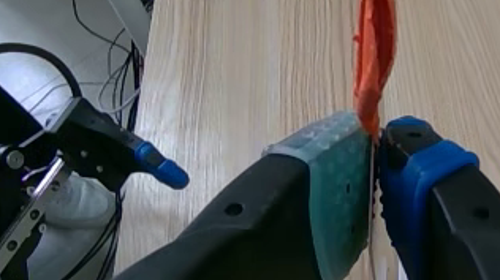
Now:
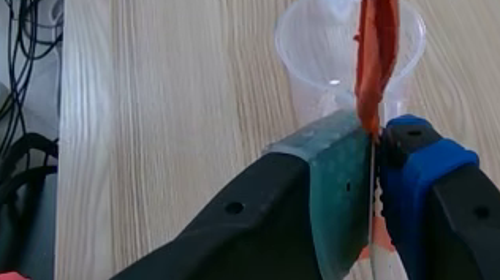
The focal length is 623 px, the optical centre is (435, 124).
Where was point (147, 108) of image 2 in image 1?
out of view
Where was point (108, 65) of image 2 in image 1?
out of view
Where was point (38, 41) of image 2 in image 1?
hidden
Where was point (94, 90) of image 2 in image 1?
out of view
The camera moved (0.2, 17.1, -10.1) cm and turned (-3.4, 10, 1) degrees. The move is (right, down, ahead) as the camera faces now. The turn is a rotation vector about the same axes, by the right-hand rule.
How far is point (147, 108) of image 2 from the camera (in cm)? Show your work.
Same point in image 1: out of view, so can't triangulate
Depth ~ 46.5 cm
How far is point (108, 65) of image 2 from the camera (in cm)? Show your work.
Same point in image 1: out of view, so can't triangulate
Depth ~ 48.4 cm
